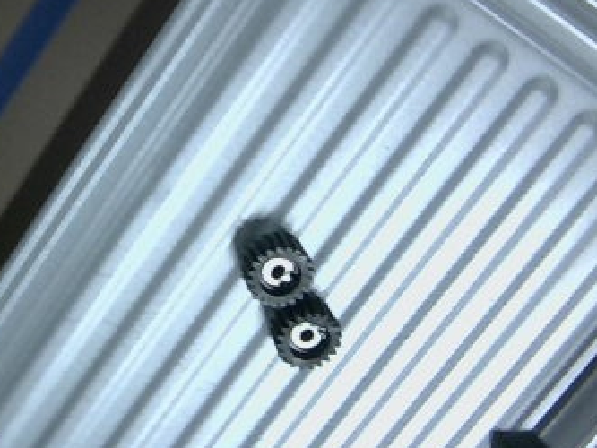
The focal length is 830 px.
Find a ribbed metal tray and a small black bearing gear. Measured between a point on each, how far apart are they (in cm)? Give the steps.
Ribbed metal tray: at (506, 178), depth ≈ 26.3 cm
Small black bearing gear: at (303, 330), depth ≈ 26.8 cm
Difference across the image ≈ 8.0 cm
Depth difference = 26.8 - 26.3 = 0.5 cm
Straight-line distance = √(difference across the image² + depth difference²) = √(8.0² + 0.5²) = 8.0 cm
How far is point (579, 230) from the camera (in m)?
0.269
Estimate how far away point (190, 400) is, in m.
0.280
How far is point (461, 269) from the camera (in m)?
0.271
